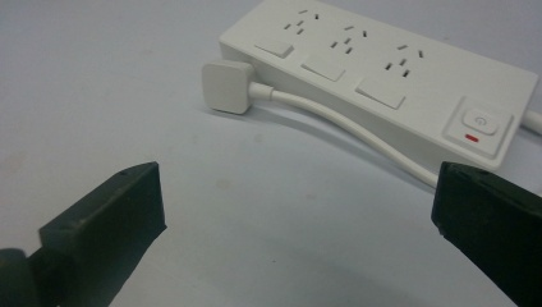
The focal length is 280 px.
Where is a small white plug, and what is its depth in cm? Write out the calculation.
Position in the image: (226, 74)
Edge pixels: (224, 111), (229, 60)
Span in pixels = sqrt((229 - 224)^2 + (111 - 60)^2) = 51 px
Real span ≈ 3.7 cm
Distance = focal length * real span / span in pixels = 280 * 3.7 / 51 = 20.3 cm
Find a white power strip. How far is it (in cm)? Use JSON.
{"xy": [437, 99], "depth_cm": 17.4}
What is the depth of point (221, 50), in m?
0.237
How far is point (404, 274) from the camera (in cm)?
14.7
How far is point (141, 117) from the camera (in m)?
0.224
